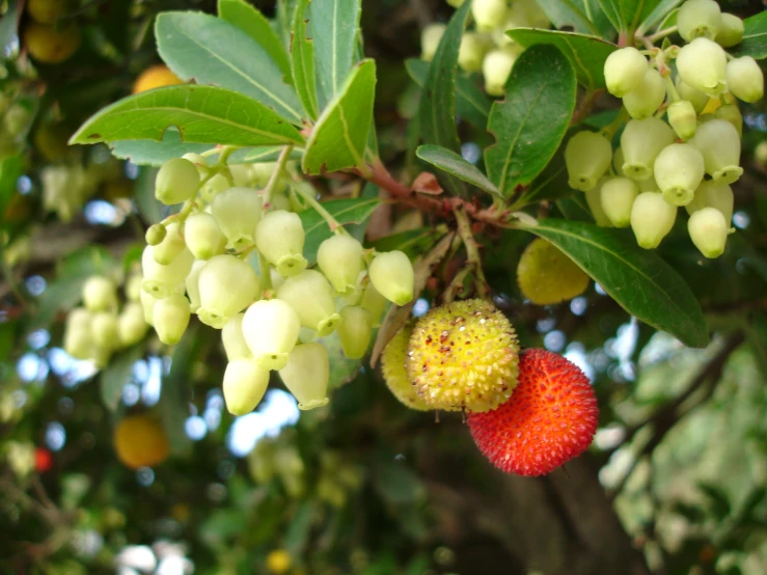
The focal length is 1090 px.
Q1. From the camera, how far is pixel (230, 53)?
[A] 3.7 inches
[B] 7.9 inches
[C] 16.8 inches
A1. [B] 7.9 inches

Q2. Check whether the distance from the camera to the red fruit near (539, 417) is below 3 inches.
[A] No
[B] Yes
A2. [A] No

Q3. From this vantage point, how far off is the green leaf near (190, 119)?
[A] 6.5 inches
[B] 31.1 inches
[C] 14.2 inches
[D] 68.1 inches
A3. [A] 6.5 inches

